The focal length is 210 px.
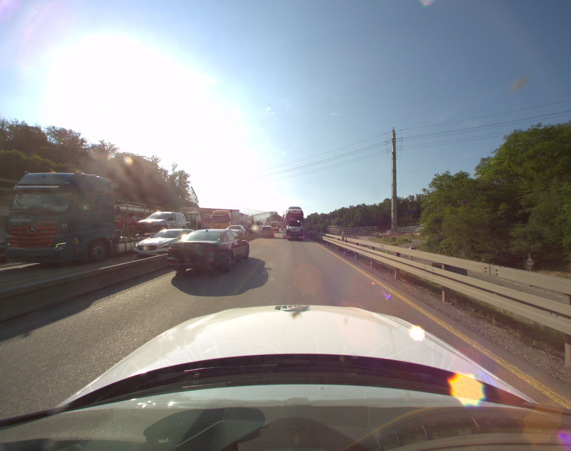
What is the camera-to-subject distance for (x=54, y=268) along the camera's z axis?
26.2ft

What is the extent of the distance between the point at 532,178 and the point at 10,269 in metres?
71.4

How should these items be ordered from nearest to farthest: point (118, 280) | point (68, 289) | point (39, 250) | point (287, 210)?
point (68, 289)
point (118, 280)
point (39, 250)
point (287, 210)

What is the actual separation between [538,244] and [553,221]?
12.4 feet

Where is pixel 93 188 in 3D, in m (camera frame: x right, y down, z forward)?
(-8.37, -1.50, 9.14)

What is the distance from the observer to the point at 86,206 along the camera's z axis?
858cm

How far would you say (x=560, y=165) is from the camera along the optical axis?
35.3 metres

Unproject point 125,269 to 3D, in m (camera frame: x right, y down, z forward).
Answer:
(-4.69, 1.29, 6.12)

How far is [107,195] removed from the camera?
985 cm

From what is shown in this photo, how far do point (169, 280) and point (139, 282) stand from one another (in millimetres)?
805

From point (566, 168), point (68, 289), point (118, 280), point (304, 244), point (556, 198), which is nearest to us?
point (68, 289)

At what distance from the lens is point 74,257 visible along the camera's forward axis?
830 centimetres

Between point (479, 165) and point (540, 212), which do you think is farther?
point (479, 165)

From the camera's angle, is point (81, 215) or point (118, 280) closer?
point (118, 280)

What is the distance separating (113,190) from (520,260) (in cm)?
5186

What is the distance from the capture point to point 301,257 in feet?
34.3

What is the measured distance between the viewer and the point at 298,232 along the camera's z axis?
896 inches

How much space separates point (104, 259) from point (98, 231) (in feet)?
4.18

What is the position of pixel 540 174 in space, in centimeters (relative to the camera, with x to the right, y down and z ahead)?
(4409, -856, 3757)

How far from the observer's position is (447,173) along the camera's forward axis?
6146 centimetres

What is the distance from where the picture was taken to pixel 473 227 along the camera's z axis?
38.7m

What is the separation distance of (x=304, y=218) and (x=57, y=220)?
1861 cm

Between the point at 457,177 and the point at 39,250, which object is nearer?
the point at 39,250
